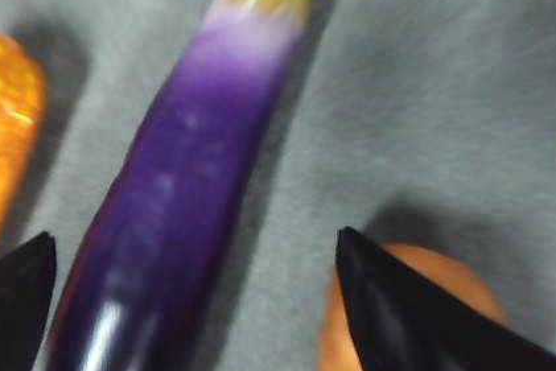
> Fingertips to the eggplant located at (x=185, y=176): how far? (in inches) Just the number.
2.3
